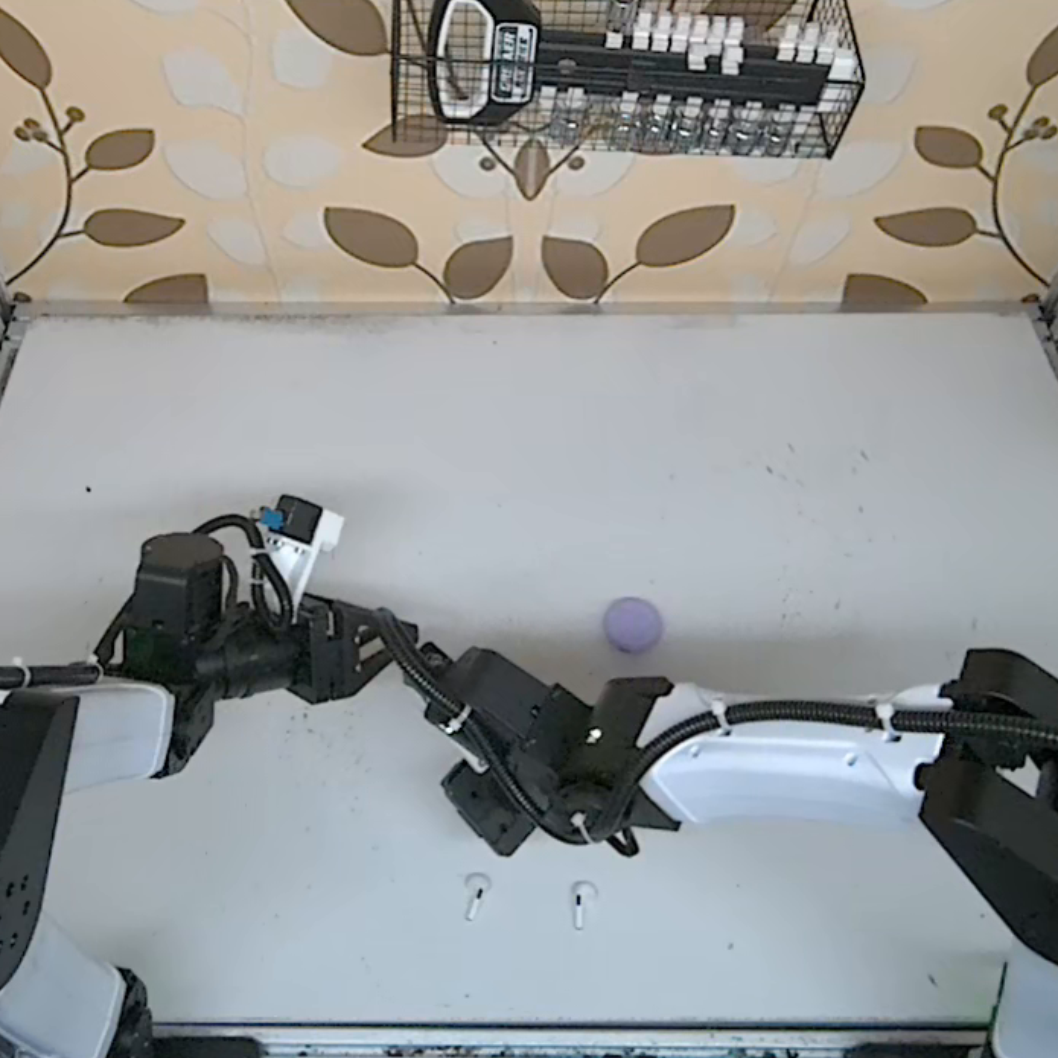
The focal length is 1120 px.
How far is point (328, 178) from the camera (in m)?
1.128
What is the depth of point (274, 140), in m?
1.094
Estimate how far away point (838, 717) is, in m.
0.549
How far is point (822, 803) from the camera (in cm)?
53.6
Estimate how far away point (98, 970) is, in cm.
64.7
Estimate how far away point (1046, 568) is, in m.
1.027
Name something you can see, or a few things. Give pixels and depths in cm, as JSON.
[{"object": "black tool with white pieces", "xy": [493, 54], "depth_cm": 84.7}]
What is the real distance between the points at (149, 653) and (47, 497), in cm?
39.3
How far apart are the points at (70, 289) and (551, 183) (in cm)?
54.8
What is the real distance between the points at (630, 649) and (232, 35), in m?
0.650
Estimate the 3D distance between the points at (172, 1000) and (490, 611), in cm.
39.1
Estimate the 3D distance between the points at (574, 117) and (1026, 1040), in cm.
67.4
